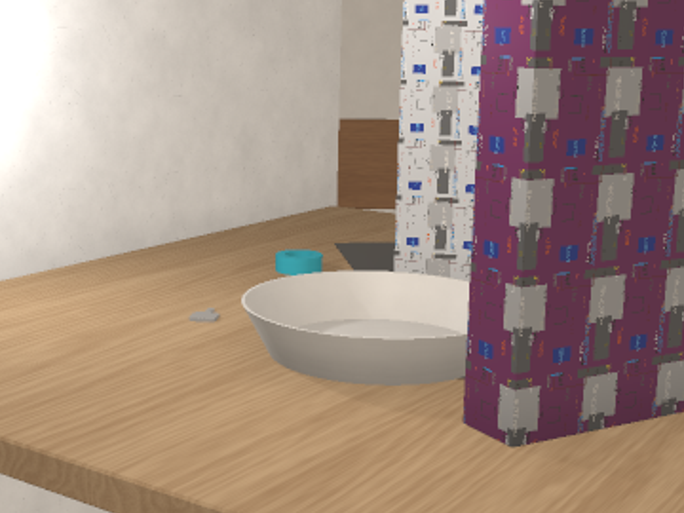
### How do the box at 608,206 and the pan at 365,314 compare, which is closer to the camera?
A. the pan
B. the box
B.

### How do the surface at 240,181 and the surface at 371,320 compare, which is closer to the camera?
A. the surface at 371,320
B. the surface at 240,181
A.

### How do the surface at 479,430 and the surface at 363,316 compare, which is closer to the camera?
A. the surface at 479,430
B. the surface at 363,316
A.

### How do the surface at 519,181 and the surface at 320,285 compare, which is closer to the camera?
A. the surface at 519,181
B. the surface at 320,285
A.

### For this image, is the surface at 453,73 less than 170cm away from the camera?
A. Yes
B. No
A.

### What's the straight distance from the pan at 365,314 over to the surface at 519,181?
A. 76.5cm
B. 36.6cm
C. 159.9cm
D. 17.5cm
B.

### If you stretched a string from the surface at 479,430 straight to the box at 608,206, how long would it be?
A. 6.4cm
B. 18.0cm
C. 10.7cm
B.

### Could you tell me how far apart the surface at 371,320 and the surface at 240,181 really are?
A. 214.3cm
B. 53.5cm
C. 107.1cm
B.

